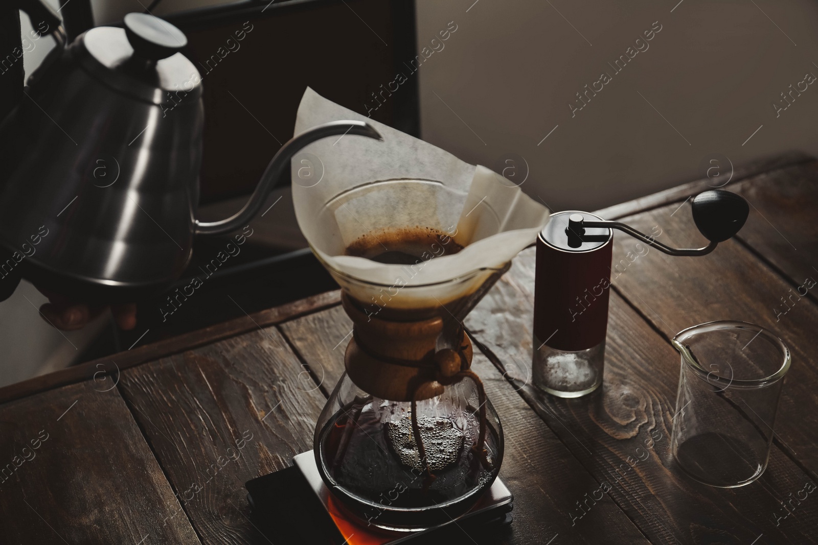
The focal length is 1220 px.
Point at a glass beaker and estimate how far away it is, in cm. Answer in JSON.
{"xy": [726, 401], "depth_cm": 86.5}
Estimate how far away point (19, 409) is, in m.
0.951
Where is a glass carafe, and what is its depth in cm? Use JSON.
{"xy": [410, 408], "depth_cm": 80.9}
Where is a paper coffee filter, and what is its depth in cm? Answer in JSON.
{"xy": [400, 203], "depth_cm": 79.3}
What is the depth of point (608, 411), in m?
0.939
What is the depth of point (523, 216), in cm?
74.4
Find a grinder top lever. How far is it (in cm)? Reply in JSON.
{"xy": [706, 217], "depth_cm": 81.8}
